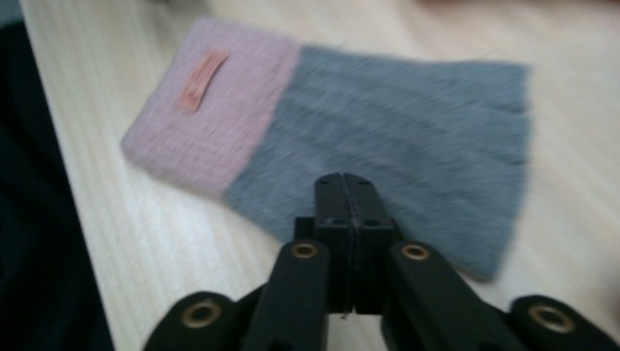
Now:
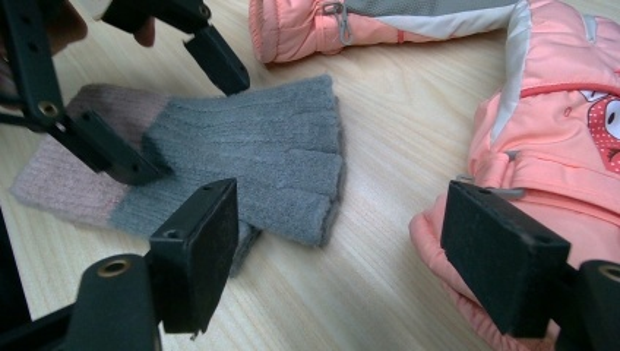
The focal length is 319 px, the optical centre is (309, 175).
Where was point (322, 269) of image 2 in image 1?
hidden
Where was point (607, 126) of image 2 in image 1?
out of view
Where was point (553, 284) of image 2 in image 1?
on the gripper
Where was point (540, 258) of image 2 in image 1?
on the gripper
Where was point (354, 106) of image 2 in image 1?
[539, 82]
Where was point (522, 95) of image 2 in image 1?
out of view
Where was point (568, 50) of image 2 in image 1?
out of view
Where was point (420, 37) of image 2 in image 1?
out of view
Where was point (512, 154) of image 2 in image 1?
out of view
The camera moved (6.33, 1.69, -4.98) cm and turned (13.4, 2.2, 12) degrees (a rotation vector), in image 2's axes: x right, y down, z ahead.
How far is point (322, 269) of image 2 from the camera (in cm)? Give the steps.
In image 1: hidden, so can't triangulate
Depth by eye: about 15.3 cm
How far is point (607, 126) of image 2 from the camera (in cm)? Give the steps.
In image 1: out of view, so can't triangulate
Depth by eye: about 13.2 cm
